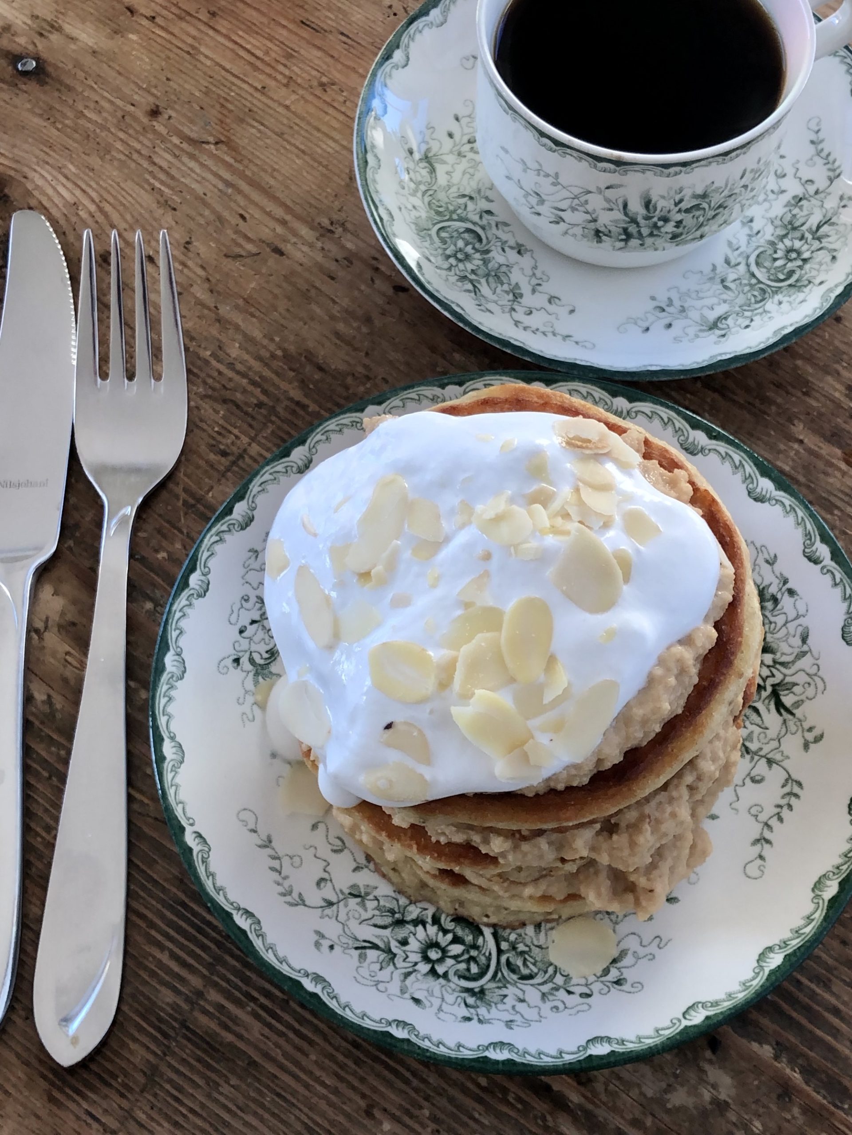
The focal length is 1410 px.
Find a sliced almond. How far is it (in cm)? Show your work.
Location: (380, 523)
Opposite edges: (357, 571), (400, 477)
Span in the image = √((400 − 357)² + (571 − 477)²) = 103 px
Actual span ≈ 2.1 cm
Distance from the camera = focal length × actual span ÷ span in the image = 1410 × 2.1 ÷ 103 = 28.7 cm
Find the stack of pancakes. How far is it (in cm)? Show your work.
Location: (613, 792)
Opposite edges: (504, 924), (723, 506)
Span in the image = √((723 − 504)² + (924 − 506)²) = 472 px
Actual span ≈ 9.8 cm
Distance from the camera = focal length × actual span ÷ span in the image = 1410 × 9.8 ÷ 472 = 29.3 cm
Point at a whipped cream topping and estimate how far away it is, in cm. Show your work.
Location: (476, 599)
Opposite edges: (275, 702), (684, 504)
Span in the image = √((684 − 275)² + (702 − 504)²) = 454 px
Actual span ≈ 8.9 cm
Distance from the camera = focal length × actual span ÷ span in the image = 1410 × 8.9 ÷ 454 = 27.6 cm
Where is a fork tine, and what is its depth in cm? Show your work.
Location: (171, 318)
Opposite edges: (163, 228), (184, 389)
Span in the image = √((184 − 163)² + (389 − 228)²) = 162 px
Actual span ≈ 4.2 cm
Distance from the camera = focal length × actual span ÷ span in the image = 1410 × 4.2 ÷ 162 = 36.6 cm
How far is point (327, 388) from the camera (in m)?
0.378
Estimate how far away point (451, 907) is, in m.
0.317
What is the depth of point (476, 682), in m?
0.269
